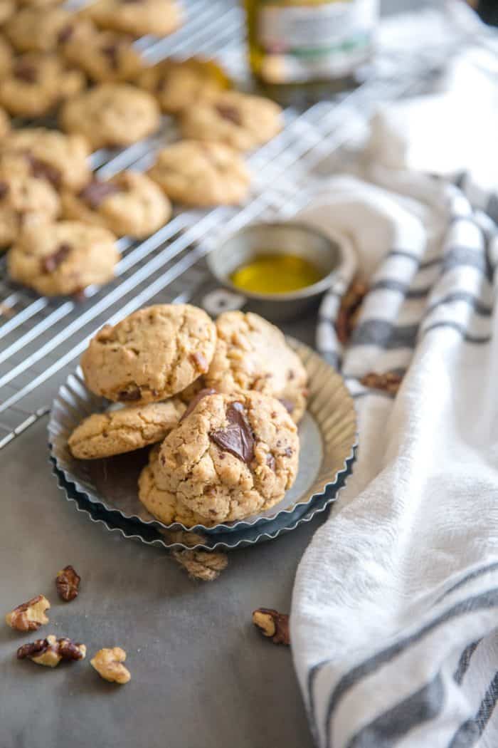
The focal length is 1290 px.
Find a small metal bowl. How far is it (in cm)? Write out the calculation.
Pixel: (277, 245)
Edge pixels: (208, 258), (337, 268)
Size in the image = sqrt((337 - 208)^2 + (268 - 258)^2) = 129 px
True size ≈ 6.5 cm
Depth = focal length * true size / size in the image = 1290 * 6.5 / 129 = 65.0 cm
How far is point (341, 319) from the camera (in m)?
0.622
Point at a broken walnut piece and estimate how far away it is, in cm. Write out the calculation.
Pixel: (51, 651)
Edge pixels: (17, 652), (86, 649)
Size in the image = sqrt((86 - 17)^2 + (652 - 649)^2) = 69 px
True size ≈ 2.5 cm
Depth = focal length * true size / size in the image = 1290 * 2.5 / 69 = 46.7 cm
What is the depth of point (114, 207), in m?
0.663
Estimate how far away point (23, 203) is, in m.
0.665
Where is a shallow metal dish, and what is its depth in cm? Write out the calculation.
Pixel: (124, 469)
Edge pixels: (55, 464), (356, 439)
Size in the image = sqrt((356 - 55)^2 + (464 - 439)^2) = 302 px
True size ≈ 12.4 cm
Depth = focal length * true size / size in the image = 1290 * 12.4 / 302 = 53.0 cm
